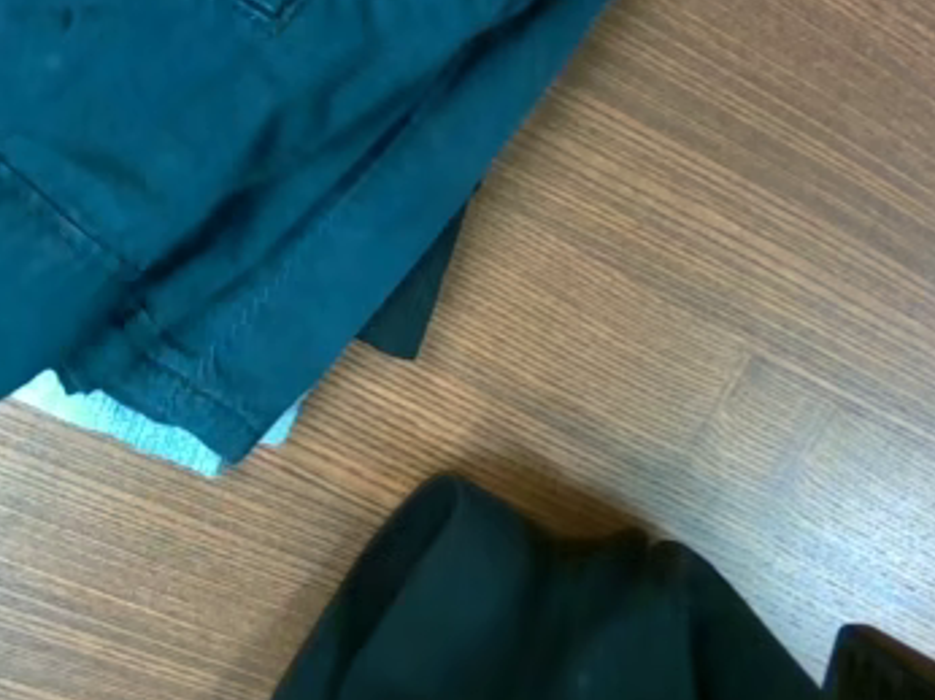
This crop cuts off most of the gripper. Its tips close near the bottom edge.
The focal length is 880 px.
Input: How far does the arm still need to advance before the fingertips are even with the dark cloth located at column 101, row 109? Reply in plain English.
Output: 94 mm from the fingertips.
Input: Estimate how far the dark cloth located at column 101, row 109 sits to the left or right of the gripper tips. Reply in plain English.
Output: 56 mm to the left, roughly.
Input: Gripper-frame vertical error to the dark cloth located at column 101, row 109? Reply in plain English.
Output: Roughly 43 mm up.
